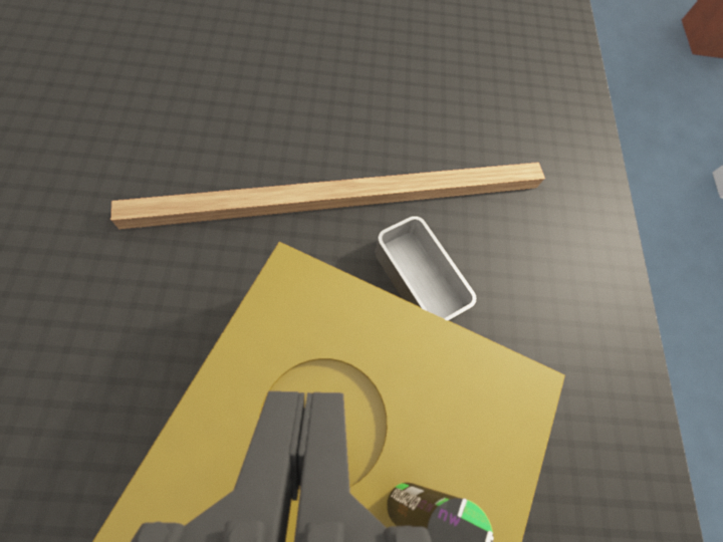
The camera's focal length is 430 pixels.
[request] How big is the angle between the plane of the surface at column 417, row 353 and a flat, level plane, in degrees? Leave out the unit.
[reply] 0
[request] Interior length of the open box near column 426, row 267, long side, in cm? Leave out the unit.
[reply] 6.0
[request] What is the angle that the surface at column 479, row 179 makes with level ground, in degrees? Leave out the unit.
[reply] 2
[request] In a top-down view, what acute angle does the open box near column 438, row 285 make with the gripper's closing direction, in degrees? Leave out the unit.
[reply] 59
